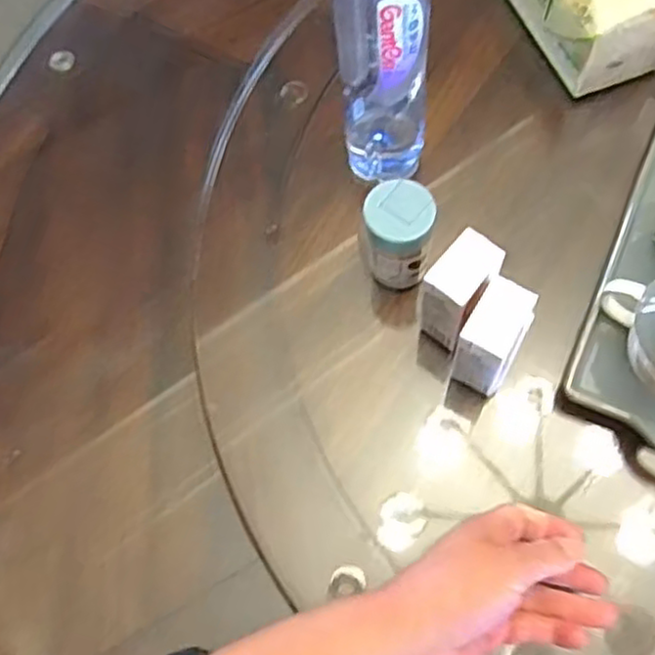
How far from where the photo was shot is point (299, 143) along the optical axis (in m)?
0.62

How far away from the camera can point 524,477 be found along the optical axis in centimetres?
178.1

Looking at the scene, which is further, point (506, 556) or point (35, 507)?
point (35, 507)

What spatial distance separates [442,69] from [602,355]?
0.948 ft

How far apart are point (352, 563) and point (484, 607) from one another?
138 millimetres

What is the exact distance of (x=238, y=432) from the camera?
52.3cm

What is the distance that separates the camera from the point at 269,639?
34.9 centimetres

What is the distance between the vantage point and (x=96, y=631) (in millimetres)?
568

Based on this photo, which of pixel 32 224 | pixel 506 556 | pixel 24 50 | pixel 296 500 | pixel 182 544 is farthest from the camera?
pixel 24 50

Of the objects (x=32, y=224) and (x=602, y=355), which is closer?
(x=602, y=355)

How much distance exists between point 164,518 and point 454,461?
138.0 centimetres

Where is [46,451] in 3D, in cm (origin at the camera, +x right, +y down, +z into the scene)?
(-23.1, 10.2, 61.3)

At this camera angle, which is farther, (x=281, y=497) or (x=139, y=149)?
(x=139, y=149)

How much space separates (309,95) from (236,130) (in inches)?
2.86

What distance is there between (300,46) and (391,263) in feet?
0.86

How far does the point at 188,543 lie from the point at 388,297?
0.26 meters

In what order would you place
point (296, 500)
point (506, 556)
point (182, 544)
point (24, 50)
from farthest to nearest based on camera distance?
point (24, 50), point (182, 544), point (296, 500), point (506, 556)

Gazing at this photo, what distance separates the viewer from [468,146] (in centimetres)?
59.1

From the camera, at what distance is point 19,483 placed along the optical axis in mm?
605

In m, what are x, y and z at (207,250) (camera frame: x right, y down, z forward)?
(-0.096, -0.062, 0.582)

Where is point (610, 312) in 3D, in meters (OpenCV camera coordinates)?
(0.208, -0.011, 0.499)

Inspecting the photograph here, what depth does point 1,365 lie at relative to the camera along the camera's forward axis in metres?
0.64

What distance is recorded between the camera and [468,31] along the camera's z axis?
2.093 feet
